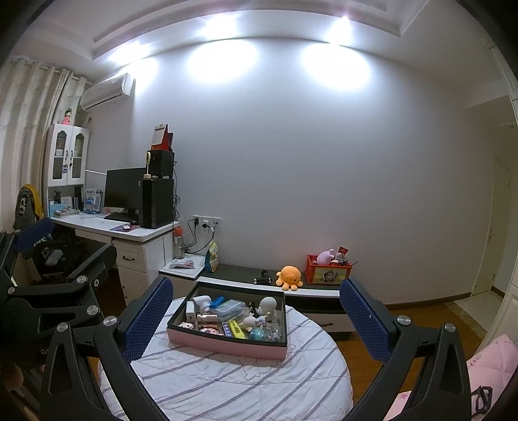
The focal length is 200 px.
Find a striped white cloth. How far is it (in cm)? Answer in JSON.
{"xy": [191, 383], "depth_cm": 28.0}
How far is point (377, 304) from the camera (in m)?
0.080
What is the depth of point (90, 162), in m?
1.701
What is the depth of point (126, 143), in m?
1.607
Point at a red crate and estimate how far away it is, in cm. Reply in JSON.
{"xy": [317, 274], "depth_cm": 137.8}
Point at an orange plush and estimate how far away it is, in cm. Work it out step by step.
Location: (290, 275)
Endpoints: (289, 288), (290, 265)
Span in pixels = sqrt((290 - 289)^2 + (288 - 265)^2) = 23 px
Actual span: about 15.8 cm
Depth = focal length * actual span / span in pixels = 200 * 15.8 / 23 = 137.4 cm
